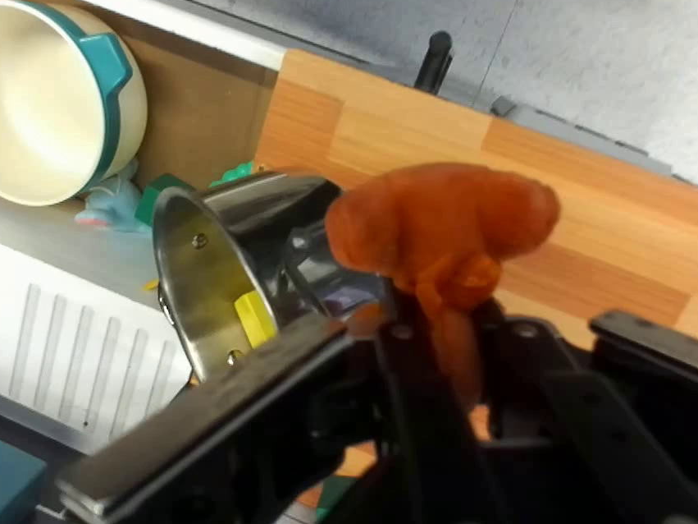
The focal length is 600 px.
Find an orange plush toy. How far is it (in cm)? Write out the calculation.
Position in the image: (442, 219)
Edge pixels: (324, 219), (494, 292)
Size in pixels = sqrt((494 - 324)^2 + (292 - 219)^2) = 185 px
Real size ≈ 4.5 cm
Depth = focal length * real size / size in pixels = 600 * 4.5 / 185 = 14.6 cm
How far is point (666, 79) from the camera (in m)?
0.83
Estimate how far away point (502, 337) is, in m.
0.13
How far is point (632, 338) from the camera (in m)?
0.12
